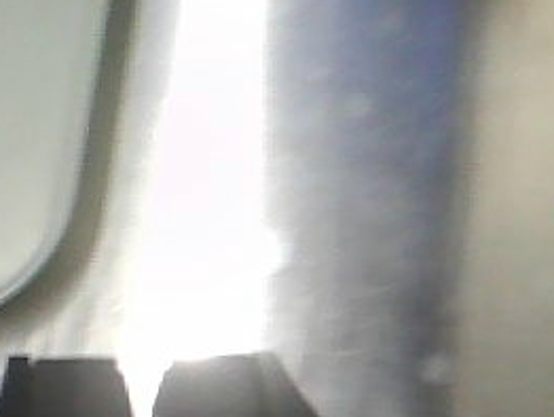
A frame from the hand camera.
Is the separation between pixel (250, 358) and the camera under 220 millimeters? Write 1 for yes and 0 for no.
1
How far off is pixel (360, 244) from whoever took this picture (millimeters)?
264 millimeters
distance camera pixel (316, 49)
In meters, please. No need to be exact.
0.28 meters
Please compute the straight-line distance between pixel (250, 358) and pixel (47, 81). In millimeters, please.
183 millimeters
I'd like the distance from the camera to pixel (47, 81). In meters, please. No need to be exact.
0.28 meters
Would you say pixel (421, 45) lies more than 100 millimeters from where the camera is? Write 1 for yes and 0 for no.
1
